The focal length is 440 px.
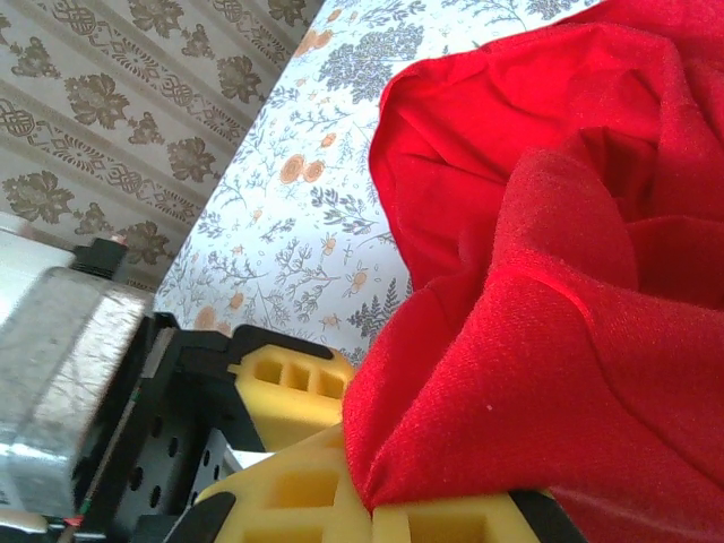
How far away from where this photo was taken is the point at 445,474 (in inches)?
2.52

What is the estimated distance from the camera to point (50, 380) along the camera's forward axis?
0.08 m

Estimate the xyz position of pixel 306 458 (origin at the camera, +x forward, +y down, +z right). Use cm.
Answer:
(7.3, 3.1, -1.0)

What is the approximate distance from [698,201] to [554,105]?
14.8 centimetres

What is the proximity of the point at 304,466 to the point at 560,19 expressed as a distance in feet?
1.21

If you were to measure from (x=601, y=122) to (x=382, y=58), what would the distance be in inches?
11.46

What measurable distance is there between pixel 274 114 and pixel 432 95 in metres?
0.27

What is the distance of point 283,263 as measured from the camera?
0.45 m

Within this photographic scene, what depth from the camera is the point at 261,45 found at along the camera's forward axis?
666 millimetres

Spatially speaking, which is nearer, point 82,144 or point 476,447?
point 476,447

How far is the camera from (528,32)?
0.33 meters

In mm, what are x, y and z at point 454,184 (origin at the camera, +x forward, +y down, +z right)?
(330, -64, 66)

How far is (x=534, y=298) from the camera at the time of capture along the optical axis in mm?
81

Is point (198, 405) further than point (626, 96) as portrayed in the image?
No

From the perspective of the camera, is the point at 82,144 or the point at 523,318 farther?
the point at 82,144

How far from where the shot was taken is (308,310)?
40.7 centimetres

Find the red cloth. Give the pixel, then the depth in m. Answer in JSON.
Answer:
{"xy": [566, 282], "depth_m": 0.082}

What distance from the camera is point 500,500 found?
61 millimetres
